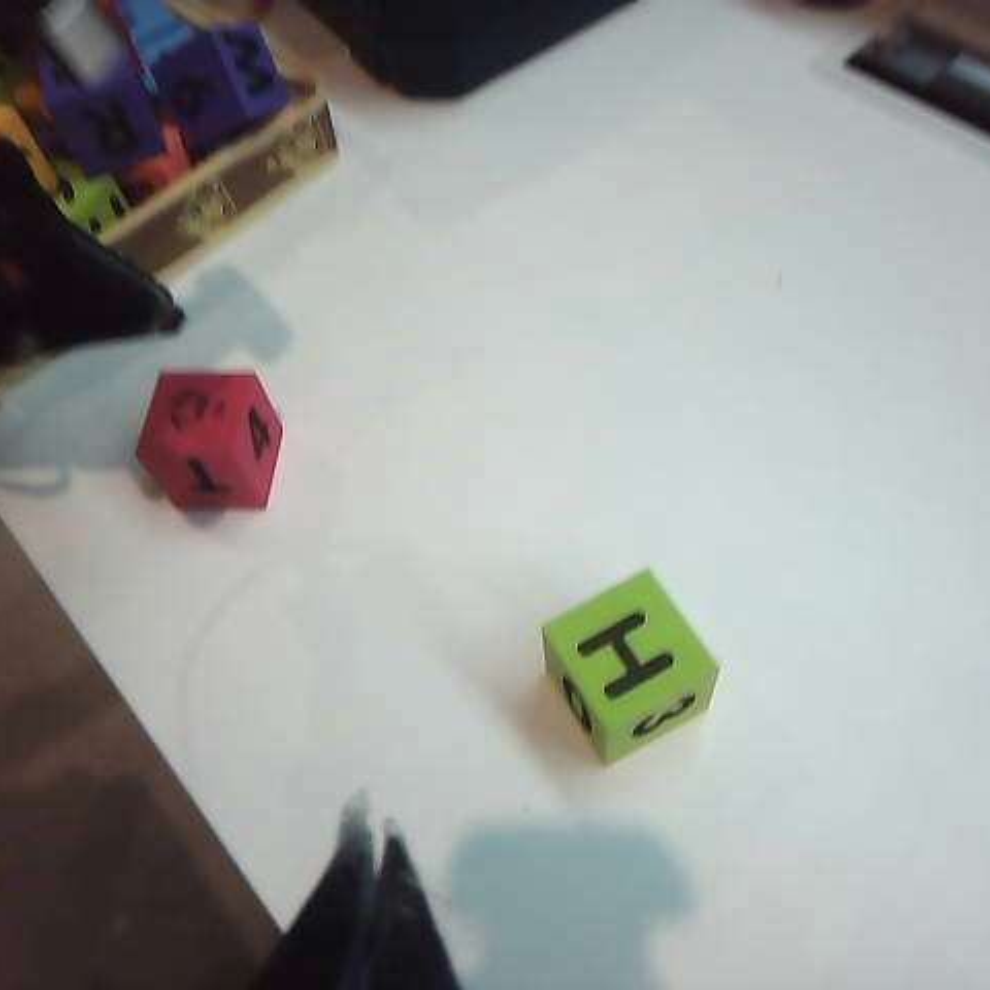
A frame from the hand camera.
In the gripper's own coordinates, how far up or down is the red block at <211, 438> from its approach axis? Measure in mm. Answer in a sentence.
The up/down move of the end effector in its own frame that lines it up with the red block at <211, 438> is 130 mm down.

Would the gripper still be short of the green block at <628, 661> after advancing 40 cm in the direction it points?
No.

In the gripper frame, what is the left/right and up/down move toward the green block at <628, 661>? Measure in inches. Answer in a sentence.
To center the green block at <628, 661> on the tool axis, the gripper moves 2.7 in right and 6.6 in down.

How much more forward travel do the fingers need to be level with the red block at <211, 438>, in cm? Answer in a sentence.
Along the gripper's pointing direction, the red block at <211, 438> lies ahead of the fingertips by 33.0 cm.

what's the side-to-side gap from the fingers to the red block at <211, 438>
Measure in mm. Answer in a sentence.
Compared with the fingertips, the red block at <211, 438> sits off to the side by 118 mm left.

